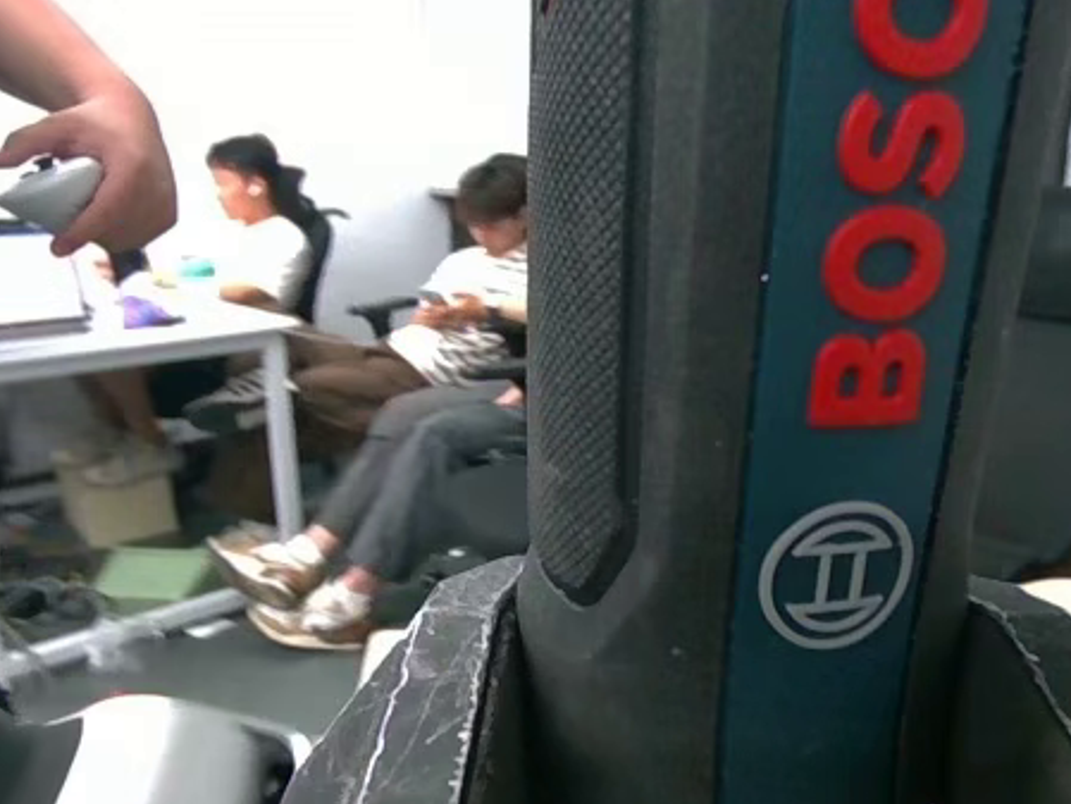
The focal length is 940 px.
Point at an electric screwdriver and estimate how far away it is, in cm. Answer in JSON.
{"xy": [793, 115], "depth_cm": 5.5}
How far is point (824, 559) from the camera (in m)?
0.06
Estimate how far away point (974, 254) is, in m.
0.06
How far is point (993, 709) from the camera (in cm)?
7.3
